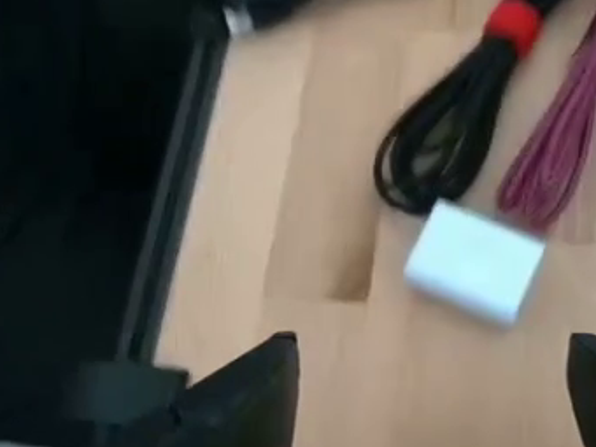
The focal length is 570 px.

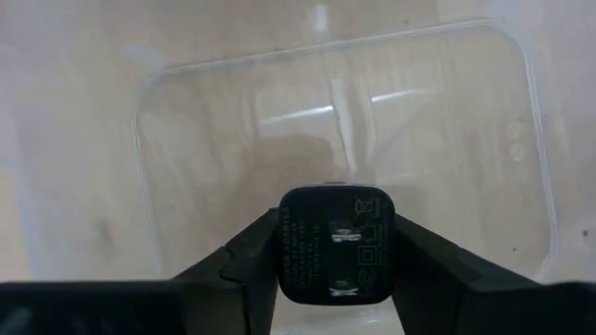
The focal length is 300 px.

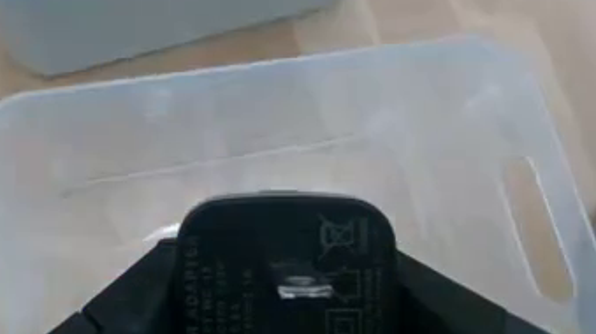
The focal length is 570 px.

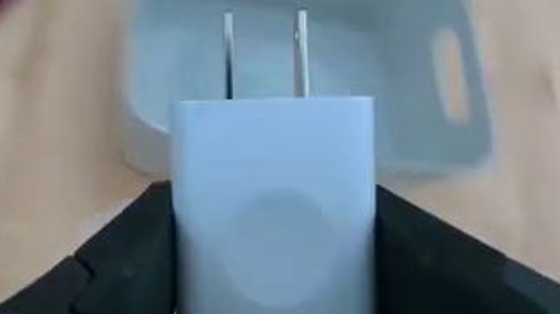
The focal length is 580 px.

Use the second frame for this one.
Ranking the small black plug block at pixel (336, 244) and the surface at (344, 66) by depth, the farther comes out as the surface at (344, 66).
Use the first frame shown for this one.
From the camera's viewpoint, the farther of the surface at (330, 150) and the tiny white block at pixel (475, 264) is the surface at (330, 150).
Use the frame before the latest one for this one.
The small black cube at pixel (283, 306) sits 3.2 in from the camera.
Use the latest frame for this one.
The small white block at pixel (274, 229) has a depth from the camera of 3.5 in.
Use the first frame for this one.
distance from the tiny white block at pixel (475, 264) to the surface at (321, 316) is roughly 2.7 in
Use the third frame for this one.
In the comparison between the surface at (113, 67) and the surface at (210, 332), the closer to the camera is the surface at (210, 332).
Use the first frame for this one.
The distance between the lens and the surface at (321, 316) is 9.1 in.
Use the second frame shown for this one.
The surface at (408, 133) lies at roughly 5.3 in from the camera.
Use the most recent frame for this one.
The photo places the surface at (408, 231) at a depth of 3.3 in.
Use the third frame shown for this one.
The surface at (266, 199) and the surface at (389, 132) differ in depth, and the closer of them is the surface at (266, 199).
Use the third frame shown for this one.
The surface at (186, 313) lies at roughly 3.1 in from the camera.
